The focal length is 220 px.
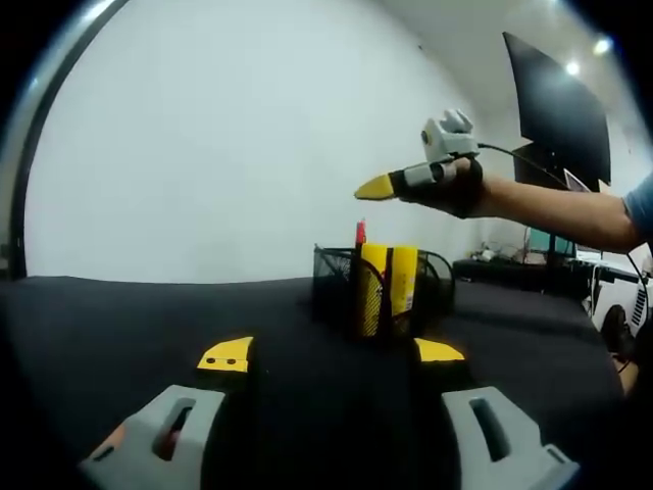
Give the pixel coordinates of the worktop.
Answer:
[122,316]

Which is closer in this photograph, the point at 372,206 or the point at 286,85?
the point at 286,85

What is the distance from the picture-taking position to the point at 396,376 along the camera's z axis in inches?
6.17

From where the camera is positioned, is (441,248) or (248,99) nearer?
(248,99)

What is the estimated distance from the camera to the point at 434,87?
102.7 centimetres

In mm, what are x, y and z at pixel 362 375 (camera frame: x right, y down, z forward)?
(28, 112, 161)

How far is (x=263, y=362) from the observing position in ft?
0.554

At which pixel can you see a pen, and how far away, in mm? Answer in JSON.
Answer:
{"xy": [360, 234], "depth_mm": 263}

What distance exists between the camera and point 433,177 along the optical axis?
0.209 meters

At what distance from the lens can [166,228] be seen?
355 millimetres

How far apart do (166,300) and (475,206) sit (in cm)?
47.9

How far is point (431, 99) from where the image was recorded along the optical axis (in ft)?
3.225

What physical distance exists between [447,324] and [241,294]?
0.353 m

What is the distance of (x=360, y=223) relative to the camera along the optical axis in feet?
0.869

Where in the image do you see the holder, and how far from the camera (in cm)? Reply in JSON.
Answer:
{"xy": [383, 291], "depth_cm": 23.6}

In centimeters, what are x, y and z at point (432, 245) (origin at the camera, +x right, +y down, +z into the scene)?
(50.9, 0.3, 100.1)

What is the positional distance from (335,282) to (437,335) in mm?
151

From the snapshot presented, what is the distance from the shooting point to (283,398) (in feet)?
0.406

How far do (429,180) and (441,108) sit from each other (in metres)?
1.332
